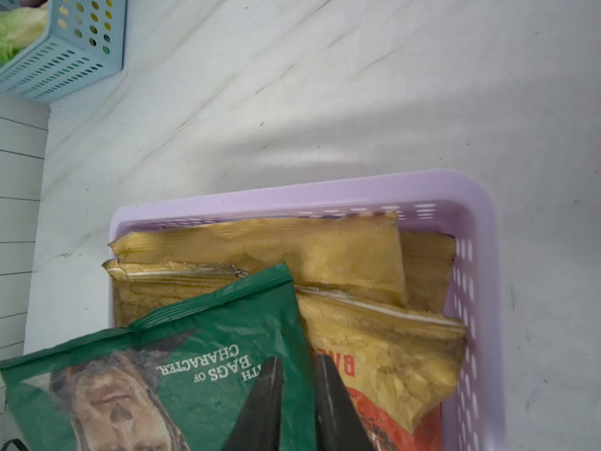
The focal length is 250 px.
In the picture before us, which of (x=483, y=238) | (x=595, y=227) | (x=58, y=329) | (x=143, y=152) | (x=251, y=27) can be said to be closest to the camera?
(x=483, y=238)

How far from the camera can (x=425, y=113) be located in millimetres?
178

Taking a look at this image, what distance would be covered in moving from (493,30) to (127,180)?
41.2 cm

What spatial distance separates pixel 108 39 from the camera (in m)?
0.347

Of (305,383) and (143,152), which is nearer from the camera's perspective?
(305,383)

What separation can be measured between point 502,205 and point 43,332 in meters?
0.690

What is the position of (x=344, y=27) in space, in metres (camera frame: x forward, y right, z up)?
(0.208, 0.036, 0.152)

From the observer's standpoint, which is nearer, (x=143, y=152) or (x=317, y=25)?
(x=317, y=25)

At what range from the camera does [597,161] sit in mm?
138

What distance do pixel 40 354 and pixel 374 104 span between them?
272mm

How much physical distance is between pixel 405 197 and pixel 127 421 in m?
0.195

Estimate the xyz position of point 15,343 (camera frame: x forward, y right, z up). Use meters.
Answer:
(0.507, -0.580, -0.224)

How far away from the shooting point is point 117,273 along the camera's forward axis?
0.586 feet

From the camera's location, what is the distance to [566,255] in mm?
142

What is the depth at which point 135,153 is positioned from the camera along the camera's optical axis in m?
0.342

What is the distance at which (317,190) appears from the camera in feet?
0.404

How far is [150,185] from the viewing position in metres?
0.321

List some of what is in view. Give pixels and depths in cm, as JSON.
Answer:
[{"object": "tan bags", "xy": [336, 257], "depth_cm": 13.1}, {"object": "REAL bag", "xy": [189, 344], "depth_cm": 13.8}]
